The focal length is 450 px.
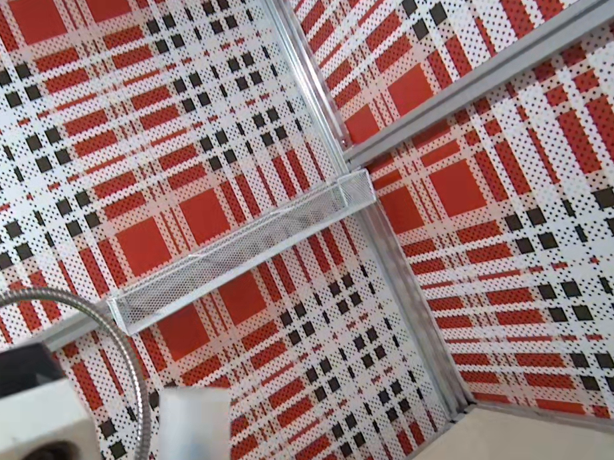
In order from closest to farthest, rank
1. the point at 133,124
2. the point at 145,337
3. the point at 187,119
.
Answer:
the point at 145,337
the point at 133,124
the point at 187,119

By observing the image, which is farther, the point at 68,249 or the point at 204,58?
the point at 204,58

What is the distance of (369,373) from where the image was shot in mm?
827

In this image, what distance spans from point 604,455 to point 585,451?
2.1cm

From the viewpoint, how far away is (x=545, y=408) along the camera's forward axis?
2.566 ft

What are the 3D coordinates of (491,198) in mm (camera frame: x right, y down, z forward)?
(240, -34, 709)

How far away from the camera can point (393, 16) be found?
27.60 inches

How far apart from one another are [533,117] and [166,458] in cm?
63.5

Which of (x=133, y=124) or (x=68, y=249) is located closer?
(x=68, y=249)

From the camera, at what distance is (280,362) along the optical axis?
0.745 meters

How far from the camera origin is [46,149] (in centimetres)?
61.3

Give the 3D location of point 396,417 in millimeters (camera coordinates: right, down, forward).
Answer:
(152, 317, 839)

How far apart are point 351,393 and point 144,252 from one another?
0.428 metres

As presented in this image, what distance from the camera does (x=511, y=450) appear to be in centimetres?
68.1

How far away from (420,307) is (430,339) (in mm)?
57

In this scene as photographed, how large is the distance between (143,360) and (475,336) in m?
0.550

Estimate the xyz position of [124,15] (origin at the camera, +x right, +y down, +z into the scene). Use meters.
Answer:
(-0.297, -0.324, 0.712)

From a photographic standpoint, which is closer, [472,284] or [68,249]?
[68,249]

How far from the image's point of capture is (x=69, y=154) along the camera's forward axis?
62.9cm

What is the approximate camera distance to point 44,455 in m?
0.112

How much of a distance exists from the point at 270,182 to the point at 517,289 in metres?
0.398

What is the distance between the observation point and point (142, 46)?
2.359 feet

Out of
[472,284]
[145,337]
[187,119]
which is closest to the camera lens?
[145,337]
